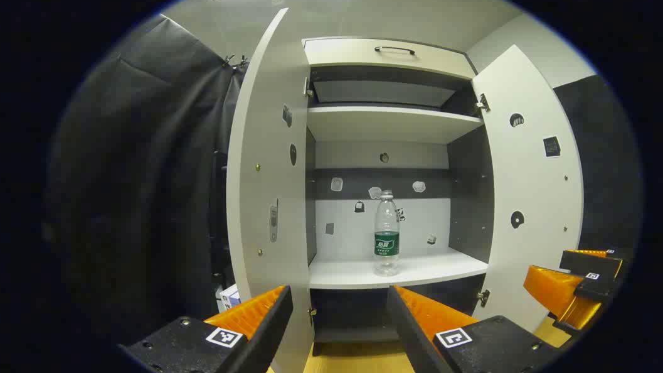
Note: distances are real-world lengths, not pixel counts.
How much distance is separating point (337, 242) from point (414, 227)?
275 millimetres

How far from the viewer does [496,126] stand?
0.340 m

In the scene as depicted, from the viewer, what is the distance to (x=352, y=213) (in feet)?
2.174

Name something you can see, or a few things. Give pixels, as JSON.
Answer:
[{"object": "handle", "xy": [394, 49]}, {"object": "clear plastic bottle", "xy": [386, 233]}]

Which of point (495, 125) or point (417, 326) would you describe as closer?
point (417, 326)

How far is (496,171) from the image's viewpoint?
0.360m

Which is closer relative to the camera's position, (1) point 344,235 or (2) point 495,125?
(2) point 495,125

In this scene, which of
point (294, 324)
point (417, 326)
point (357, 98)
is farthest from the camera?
point (357, 98)

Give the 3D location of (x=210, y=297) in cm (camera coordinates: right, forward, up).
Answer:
(-49.3, 57.4, -48.3)

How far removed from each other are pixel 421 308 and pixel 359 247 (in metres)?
0.578

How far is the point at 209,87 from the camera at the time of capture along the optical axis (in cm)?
62.4

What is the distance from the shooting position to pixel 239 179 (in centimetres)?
15.6

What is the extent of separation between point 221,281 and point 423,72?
109.2 cm

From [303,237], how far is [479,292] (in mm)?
494

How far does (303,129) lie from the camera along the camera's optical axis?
1.284ft

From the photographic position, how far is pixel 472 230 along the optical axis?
1.565ft

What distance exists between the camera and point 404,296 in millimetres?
112

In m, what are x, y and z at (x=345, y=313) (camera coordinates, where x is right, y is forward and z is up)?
(0.039, 0.515, -0.450)
